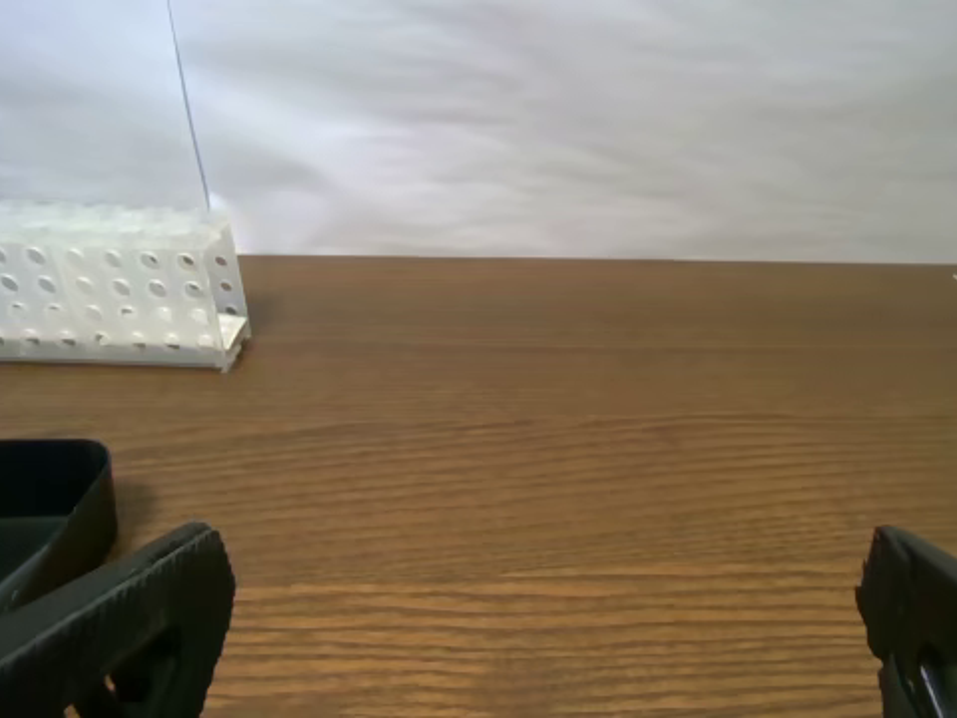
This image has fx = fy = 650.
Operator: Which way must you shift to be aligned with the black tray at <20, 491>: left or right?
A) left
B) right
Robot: A
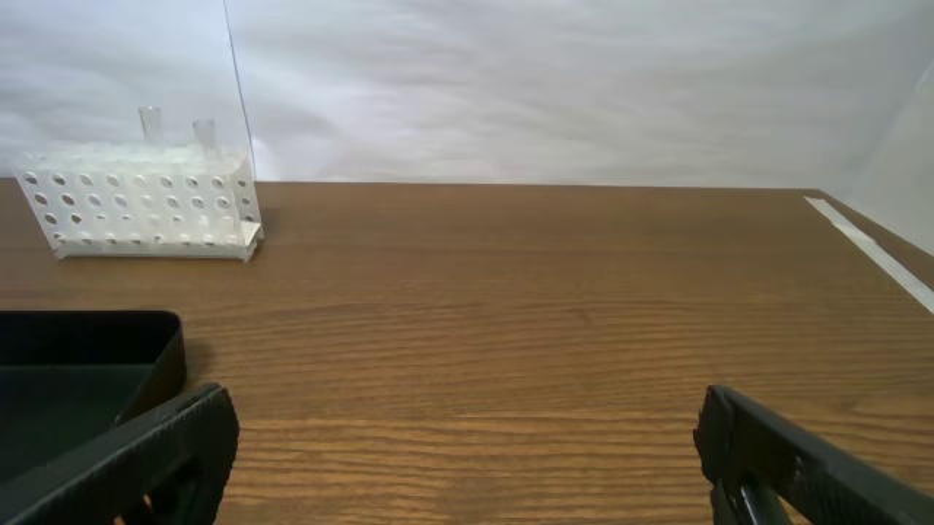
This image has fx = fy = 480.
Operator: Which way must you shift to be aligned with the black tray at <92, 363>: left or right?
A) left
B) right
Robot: A
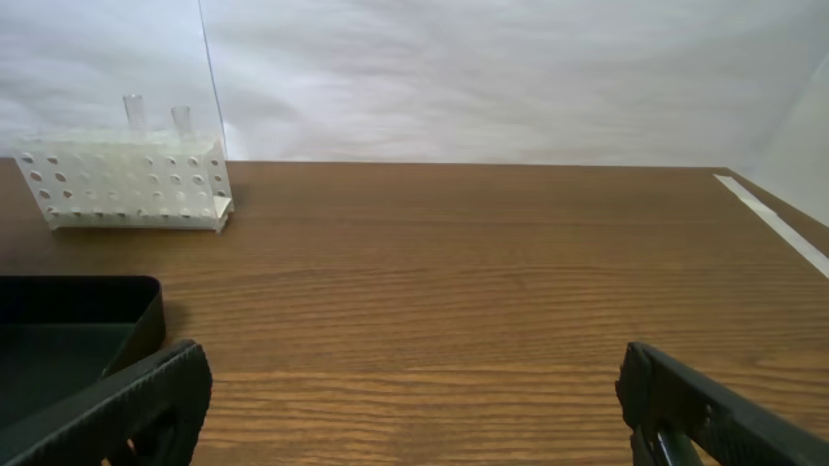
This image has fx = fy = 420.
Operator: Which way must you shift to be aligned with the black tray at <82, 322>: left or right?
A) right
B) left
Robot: B
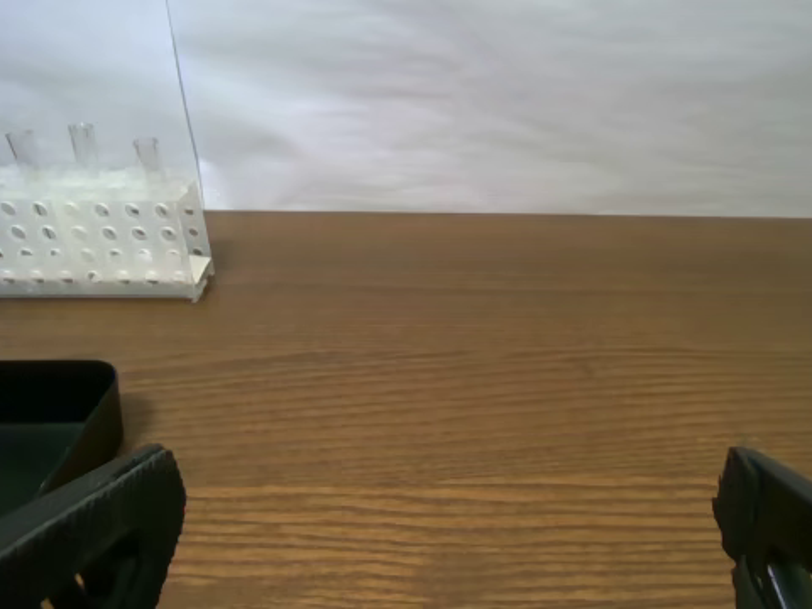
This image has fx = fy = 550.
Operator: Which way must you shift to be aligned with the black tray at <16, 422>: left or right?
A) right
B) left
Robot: B
